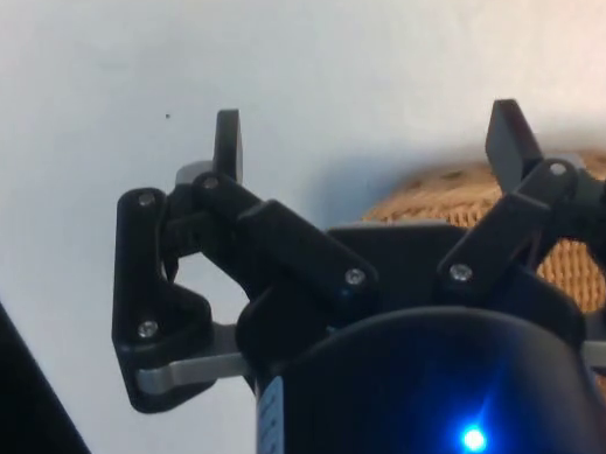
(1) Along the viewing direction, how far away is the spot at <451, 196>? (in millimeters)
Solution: 378 mm
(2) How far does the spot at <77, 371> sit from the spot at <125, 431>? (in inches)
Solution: 3.3 in
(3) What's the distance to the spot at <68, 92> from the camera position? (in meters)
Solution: 0.419 m
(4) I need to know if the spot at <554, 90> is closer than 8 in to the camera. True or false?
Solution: False
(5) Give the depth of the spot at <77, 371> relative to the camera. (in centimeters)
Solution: 57.7 cm
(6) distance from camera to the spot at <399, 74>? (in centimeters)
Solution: 40.4 cm
